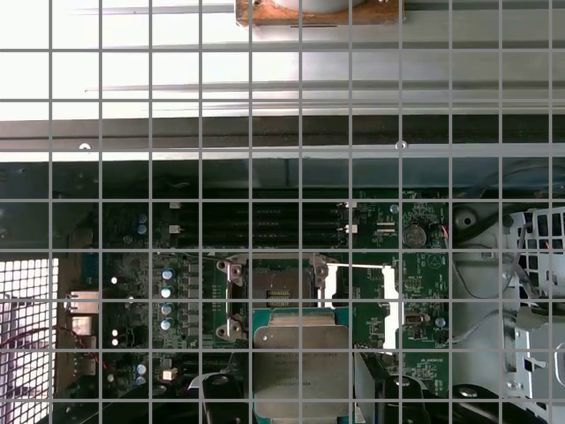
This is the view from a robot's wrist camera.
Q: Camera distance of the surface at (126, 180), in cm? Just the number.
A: 26.4
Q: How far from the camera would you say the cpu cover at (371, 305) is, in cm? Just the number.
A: 29.1
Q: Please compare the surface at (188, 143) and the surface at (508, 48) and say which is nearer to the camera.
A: surface at (188, 143)
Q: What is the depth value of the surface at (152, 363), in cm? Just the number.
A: 28.8
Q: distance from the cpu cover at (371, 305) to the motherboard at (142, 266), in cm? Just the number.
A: 19.6
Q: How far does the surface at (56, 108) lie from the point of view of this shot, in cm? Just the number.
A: 32.2
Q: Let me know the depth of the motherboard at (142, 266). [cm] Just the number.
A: 29.7
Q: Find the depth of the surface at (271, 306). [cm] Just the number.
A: 29.0
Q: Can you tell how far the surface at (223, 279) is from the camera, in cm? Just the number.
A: 29.4
